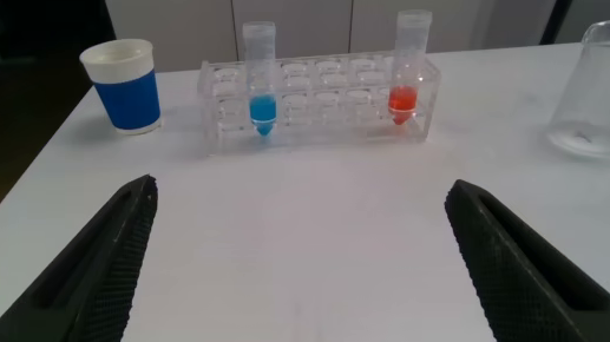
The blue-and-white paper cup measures 6 centimetres across.
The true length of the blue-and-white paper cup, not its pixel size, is 11 centimetres.
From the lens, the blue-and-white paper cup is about 43 centimetres away.
